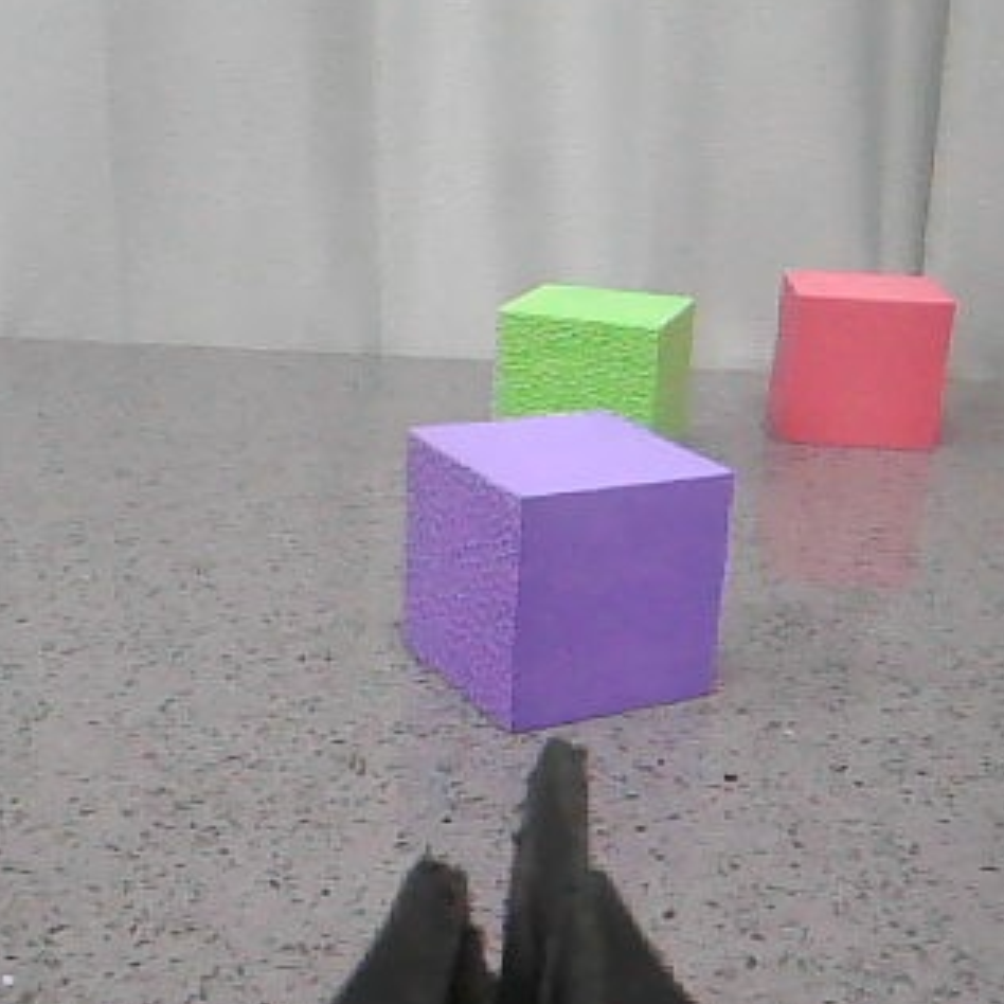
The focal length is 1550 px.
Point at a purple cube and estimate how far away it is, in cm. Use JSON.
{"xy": [567, 535], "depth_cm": 35.6}
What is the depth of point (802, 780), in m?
0.355
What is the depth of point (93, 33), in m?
0.697
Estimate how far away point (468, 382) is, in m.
0.705
